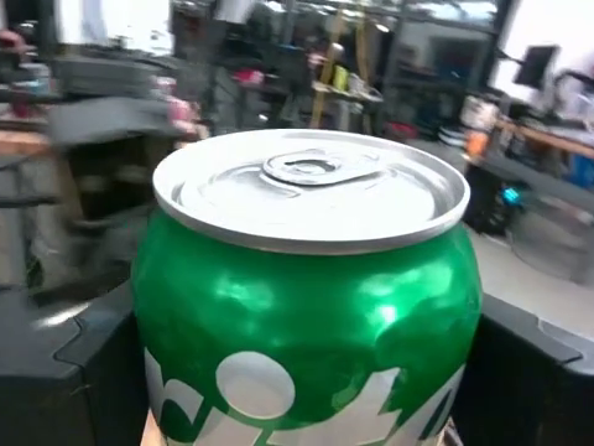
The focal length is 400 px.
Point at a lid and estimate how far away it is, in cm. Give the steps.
Position in the image: (286, 191)
Edges: (156, 192), (468, 192)
Span in pixels = 468 - 156 = 312 px
Real span ≈ 5.7 cm
Depth = focal length * real span / span in pixels = 400 * 5.7 / 312 = 7.3 cm
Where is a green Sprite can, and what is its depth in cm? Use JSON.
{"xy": [306, 283], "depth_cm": 6.1}
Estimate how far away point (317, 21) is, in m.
3.838
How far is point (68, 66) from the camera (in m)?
0.217
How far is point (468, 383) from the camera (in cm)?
8.0
